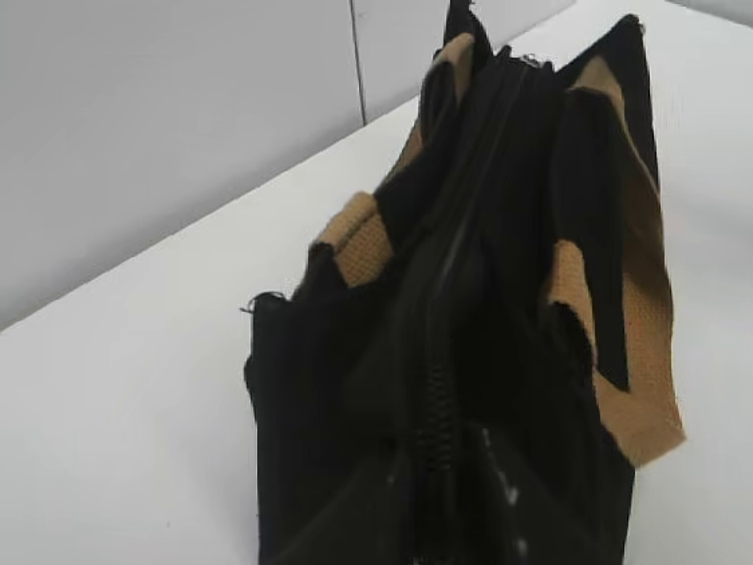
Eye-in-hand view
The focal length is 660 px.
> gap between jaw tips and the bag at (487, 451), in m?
approx 0.020 m
